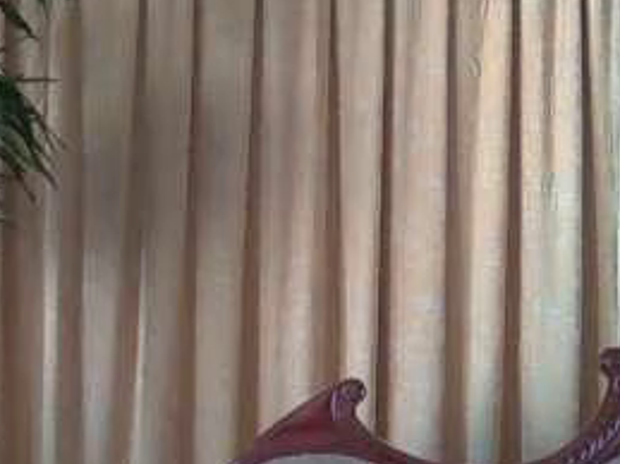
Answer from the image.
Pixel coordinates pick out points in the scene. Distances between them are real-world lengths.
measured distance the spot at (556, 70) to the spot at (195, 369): 4 ft
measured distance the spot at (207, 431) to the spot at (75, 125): 3 ft
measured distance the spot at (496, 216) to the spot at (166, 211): 3 ft
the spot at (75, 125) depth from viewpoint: 9 ft
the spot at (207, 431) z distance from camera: 8 ft
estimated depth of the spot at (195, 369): 9 ft
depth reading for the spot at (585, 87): 8 ft
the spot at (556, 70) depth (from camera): 8 ft
